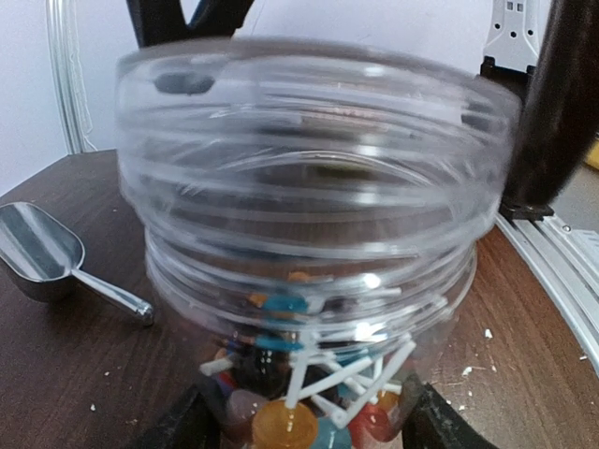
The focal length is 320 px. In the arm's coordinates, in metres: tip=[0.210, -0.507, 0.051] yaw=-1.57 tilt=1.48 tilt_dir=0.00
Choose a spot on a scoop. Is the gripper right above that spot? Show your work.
Scoop: at (42, 253)
Spot straight below the gripper: (312, 441)
Offset right in the picture: about -0.200 m
Offset up in the picture: about 0.092 m
Picture right, in the arm's axes = (cos(yaw), sin(yaw)) = (cos(-1.57), sin(-1.57)) = (0.001, -1.000)
Picture up, in the arm's axes = (-sin(yaw), cos(yaw)) = (1.000, 0.001)
Move = offset right * picture right + offset up * picture up = -0.200 * (0.001, -1.000) + 0.092 * (1.000, 0.001) = (0.092, 0.200) m
New position = tip + move = (0.210, -0.507) + (0.092, 0.200) = (0.302, -0.307) m
Length of the move = sqrt(0.092^2 + 0.200^2) = 0.220 m
Lined up (within 0.02 m)? 0.220 >= 0.02, so no
